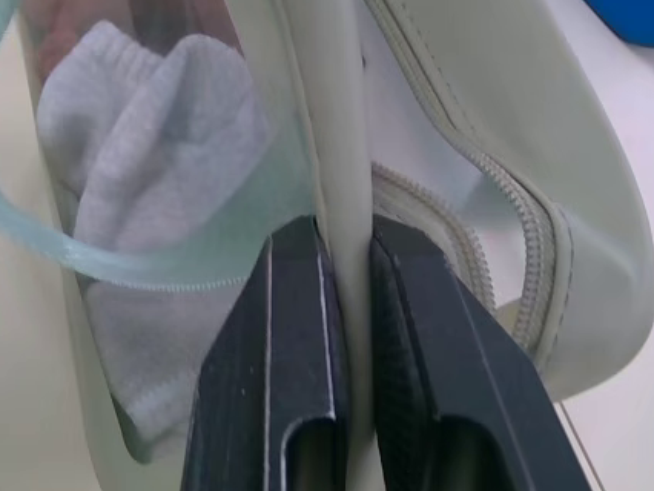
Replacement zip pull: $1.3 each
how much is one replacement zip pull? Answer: A replacement zip pull costs $1.3.
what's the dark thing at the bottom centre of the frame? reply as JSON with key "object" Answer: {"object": "gripper jaws"}
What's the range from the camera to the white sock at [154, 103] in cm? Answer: 16.8
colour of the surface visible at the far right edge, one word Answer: White
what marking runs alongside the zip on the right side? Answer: A line of stitching runs alongside the zip.
